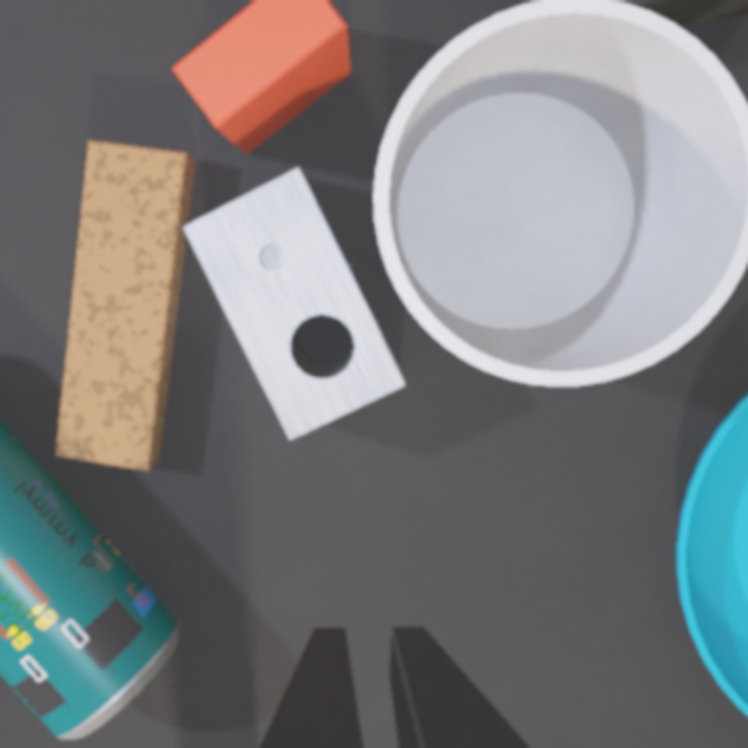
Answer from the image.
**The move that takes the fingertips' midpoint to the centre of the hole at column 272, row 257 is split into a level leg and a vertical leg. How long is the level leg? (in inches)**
2.1

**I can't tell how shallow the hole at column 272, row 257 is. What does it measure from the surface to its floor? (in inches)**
0.2

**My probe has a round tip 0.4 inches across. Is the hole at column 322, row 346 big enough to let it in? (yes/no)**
yes

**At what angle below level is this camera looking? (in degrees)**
83

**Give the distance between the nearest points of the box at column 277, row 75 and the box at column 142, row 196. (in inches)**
0.6

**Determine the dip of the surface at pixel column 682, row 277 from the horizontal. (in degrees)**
87

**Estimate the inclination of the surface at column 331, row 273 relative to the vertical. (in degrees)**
90

